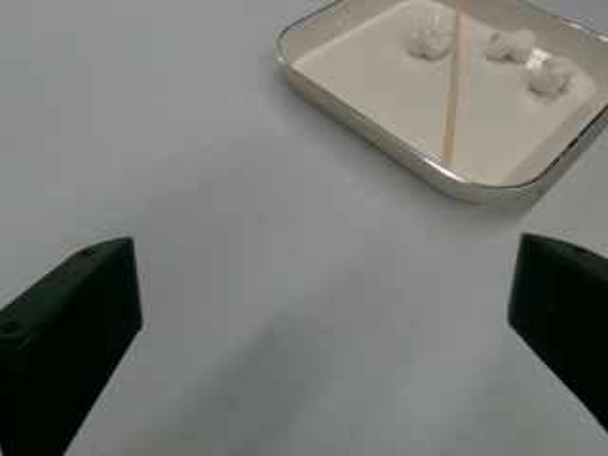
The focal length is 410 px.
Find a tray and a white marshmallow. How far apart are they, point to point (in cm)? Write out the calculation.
Tray: at (380, 88), depth ≈ 22.6 cm
White marshmallow: at (551, 78), depth ≈ 21.3 cm
Gap in the image plane ≈ 8.6 cm
Depth gap = 22.6 − 21.3 = 1.3 cm
Total distance = √(gap in the image plane² + depth gap²) = √(8.6² + 1.3²) = 8.7 cm
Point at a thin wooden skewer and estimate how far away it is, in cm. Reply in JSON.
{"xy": [456, 44], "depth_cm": 24.9}
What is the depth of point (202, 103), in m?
0.220
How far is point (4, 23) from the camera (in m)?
0.260
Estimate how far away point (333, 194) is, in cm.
18.6
